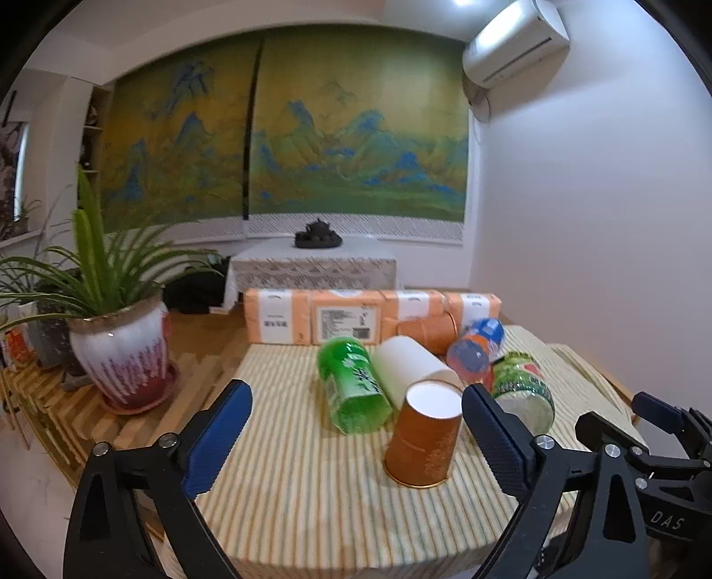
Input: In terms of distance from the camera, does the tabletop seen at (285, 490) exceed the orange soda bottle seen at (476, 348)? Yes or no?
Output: no
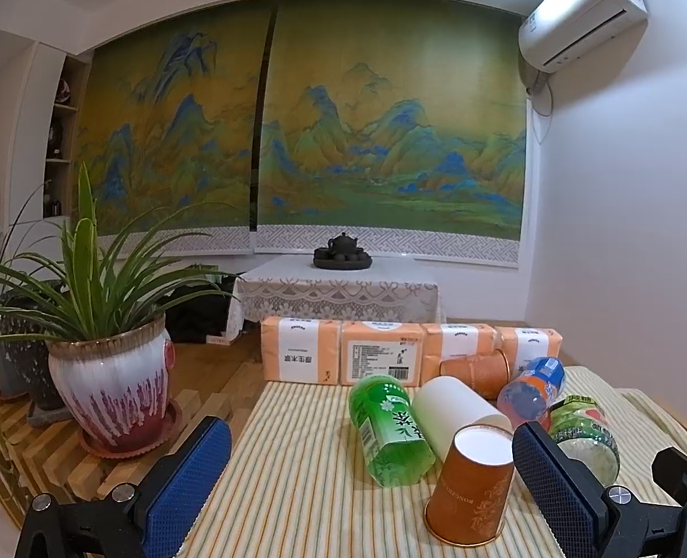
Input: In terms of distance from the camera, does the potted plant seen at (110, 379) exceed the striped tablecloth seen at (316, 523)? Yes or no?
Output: yes
